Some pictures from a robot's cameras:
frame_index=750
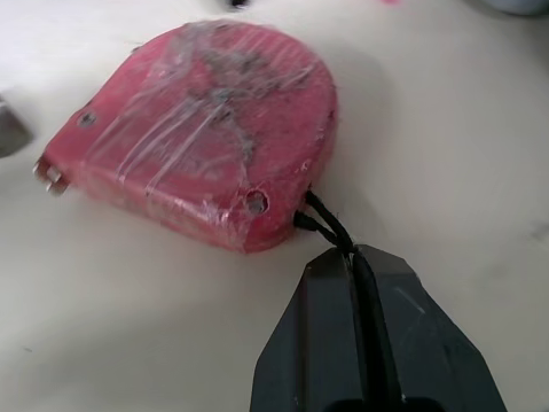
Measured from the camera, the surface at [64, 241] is 4 inches away.
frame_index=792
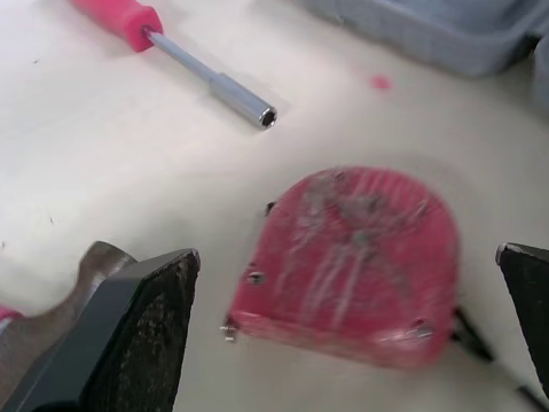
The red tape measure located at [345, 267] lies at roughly 4 inches from the camera.
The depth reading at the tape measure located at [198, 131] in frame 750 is 4 inches.
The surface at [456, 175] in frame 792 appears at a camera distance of 6 inches.
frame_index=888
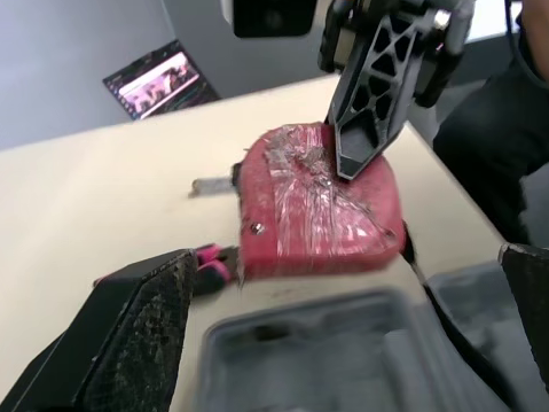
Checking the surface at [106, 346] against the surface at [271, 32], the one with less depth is the surface at [106, 346].
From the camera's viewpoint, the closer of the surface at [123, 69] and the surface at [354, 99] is the surface at [354, 99].
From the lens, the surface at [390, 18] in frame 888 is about 7 inches away.
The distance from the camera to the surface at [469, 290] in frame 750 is 4 inches.
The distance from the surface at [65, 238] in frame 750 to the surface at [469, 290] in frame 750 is 4 inches.
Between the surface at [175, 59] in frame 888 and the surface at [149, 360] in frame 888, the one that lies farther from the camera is the surface at [175, 59] in frame 888.
